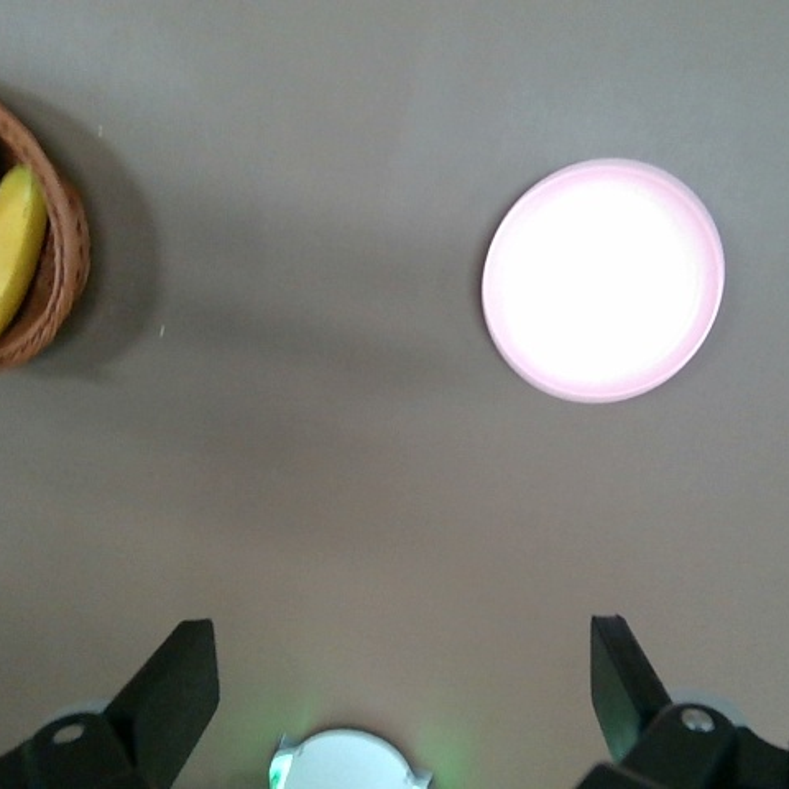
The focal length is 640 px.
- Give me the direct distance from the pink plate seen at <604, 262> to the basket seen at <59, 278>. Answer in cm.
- As the crow flies, the pink plate seen at <604, 262> to the basket seen at <59, 278> is 44.8cm.
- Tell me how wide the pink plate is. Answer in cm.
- Measured across, the pink plate comes to 20.1cm.
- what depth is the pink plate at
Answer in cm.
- The pink plate has a depth from the camera of 53.2cm.
